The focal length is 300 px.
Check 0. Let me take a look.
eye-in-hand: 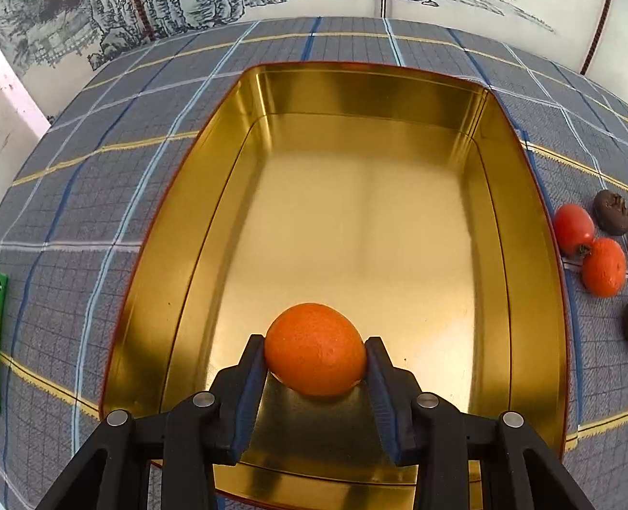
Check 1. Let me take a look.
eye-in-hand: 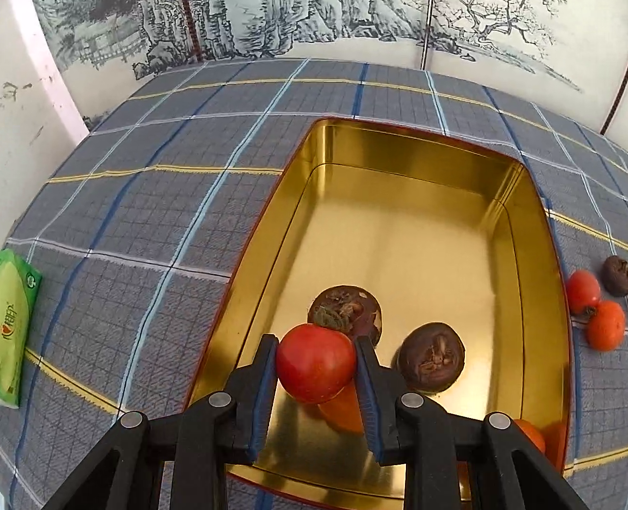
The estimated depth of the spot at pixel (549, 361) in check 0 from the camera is 8.7 cm.
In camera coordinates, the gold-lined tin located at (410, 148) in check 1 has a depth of 21.6 cm.
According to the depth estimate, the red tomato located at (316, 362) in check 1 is 9.8 cm from the camera.
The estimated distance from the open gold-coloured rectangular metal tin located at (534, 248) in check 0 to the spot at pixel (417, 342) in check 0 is 7.5 cm.
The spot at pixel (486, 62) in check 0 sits 27.5 cm from the camera.
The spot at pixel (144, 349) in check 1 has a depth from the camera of 16.3 cm.
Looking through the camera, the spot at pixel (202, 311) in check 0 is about 14.7 cm away.
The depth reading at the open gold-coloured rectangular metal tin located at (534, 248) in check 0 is 11.2 cm.
